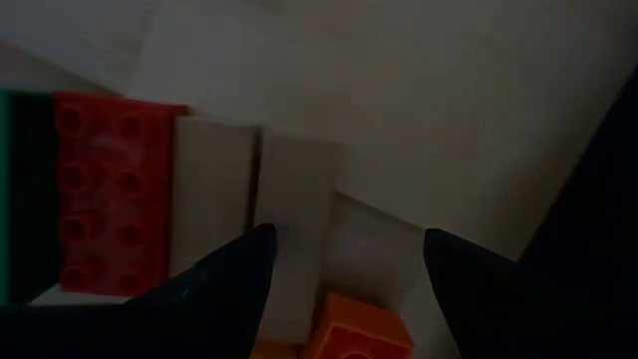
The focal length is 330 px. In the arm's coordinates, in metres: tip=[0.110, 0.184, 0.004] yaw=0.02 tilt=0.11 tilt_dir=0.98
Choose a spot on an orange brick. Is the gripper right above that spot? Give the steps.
Orange brick: pixel (362, 332)
Where the gripper would land: (348, 221)
Error right in the picture ~ 0.002 m
Error up in the picture ~ -0.029 m
Picture right, in the arm's axes = (cos(yaw), sin(yaw)) = (cos(0.02), sin(0.02)) = (1.000, 0.020)
Picture up, in the arm's axes = (-sin(yaw), cos(yaw)) = (-0.020, 1.000)
Move = error right * picture right + error up * picture up = 0.002 * (1.000, 0.020) + (-0.029) * (-0.020, 1.000) = (0.003, -0.029) m
Goal = tip + move = (0.110, 0.184) + (0.003, -0.029) = (0.113, 0.155) m
Length of the move = sqrt(0.003**2 + (-0.029)**2) = 0.029 m
Lined up (within 0.02 m)? 0.029 >= 0.02, so no
